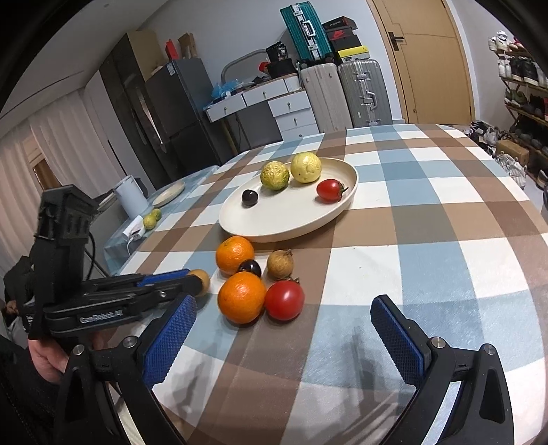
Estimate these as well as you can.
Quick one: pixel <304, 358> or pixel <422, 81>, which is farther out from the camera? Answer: pixel <422, 81>
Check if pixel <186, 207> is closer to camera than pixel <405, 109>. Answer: Yes.
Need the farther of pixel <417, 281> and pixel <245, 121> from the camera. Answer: pixel <245, 121>
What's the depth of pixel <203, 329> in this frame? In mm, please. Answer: 209
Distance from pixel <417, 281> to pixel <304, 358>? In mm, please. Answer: 128
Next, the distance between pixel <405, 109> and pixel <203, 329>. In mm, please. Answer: 3463
